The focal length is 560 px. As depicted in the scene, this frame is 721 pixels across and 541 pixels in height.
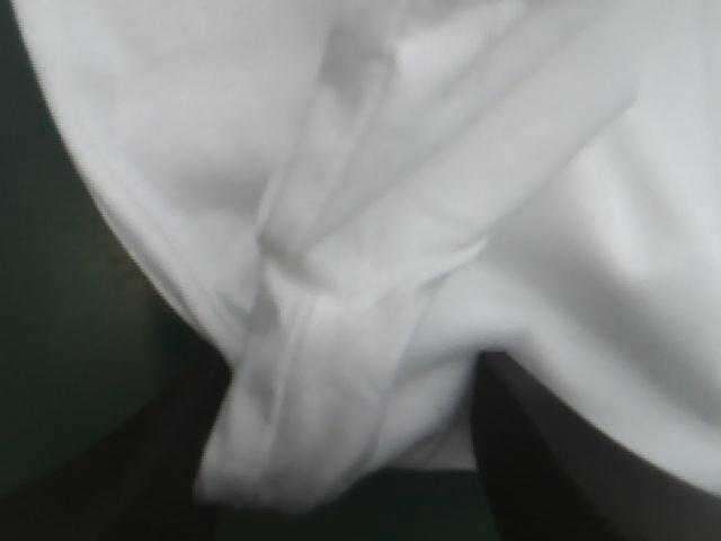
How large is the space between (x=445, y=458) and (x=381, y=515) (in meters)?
0.021

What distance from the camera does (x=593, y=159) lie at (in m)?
0.112

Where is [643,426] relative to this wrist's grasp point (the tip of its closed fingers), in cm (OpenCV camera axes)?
(6.2, 0.9, 0.4)

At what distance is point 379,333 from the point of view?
0.107 meters

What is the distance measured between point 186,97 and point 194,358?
0.054 meters

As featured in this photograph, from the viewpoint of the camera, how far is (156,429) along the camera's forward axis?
0.084 metres

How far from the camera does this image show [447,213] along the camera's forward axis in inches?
4.26

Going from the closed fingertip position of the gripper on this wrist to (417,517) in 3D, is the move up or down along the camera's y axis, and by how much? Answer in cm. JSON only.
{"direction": "down", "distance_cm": 3.0}

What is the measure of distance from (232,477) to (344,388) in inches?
1.02

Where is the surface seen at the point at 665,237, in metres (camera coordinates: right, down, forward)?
(0.064, -0.001, 0.116)

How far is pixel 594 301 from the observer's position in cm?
11.6

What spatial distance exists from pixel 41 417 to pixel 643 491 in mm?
117

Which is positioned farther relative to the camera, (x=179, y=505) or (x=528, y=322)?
(x=528, y=322)

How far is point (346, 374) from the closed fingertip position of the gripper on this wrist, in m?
0.016

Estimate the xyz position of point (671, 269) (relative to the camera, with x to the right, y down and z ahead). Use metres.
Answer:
(0.064, 0.006, 0.114)

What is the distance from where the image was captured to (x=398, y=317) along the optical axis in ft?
0.354

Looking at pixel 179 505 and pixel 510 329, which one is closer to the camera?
pixel 179 505

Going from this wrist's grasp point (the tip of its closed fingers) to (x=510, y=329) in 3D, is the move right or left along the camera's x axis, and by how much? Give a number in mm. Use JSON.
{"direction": "right", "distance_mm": 30}

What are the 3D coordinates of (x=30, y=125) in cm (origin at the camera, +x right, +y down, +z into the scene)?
(-6.3, -2.3, 10.9)

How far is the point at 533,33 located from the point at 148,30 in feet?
0.242

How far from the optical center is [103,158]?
0.109 metres

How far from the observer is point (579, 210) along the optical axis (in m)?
0.112

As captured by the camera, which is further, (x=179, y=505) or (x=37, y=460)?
(x=37, y=460)

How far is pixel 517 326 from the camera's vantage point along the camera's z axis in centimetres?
11.5

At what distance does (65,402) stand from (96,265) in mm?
32
